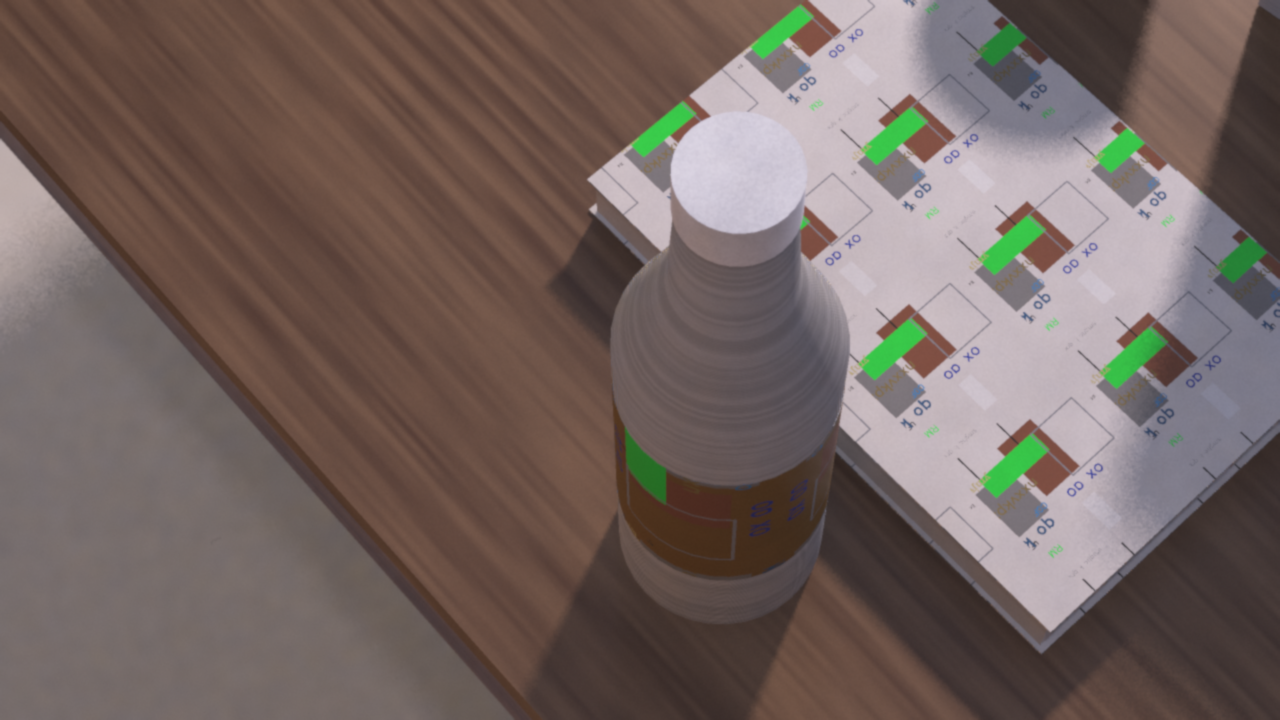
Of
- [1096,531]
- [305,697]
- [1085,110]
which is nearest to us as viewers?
[1096,531]

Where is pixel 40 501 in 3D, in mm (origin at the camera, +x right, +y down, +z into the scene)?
(-328, 77, 1523)

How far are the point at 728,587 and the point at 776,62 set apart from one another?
17.6 centimetres

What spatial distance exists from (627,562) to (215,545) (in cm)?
73.4

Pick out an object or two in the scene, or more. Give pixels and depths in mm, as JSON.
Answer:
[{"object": "bottle", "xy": [728, 383], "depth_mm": 666}]

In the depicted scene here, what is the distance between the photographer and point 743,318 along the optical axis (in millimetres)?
646

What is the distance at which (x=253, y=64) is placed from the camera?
0.886 metres

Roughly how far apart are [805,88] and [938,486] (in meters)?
0.135

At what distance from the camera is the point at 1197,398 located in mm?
815

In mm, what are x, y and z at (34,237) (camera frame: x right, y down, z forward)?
(-345, -70, 1586)

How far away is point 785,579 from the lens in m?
0.793

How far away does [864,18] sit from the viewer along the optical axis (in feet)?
2.841

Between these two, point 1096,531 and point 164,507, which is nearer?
point 1096,531

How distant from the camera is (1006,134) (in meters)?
0.850

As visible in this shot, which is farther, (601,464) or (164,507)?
(164,507)

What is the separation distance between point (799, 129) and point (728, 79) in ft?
0.091

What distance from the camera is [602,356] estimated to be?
2.773ft

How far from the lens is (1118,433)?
811 millimetres
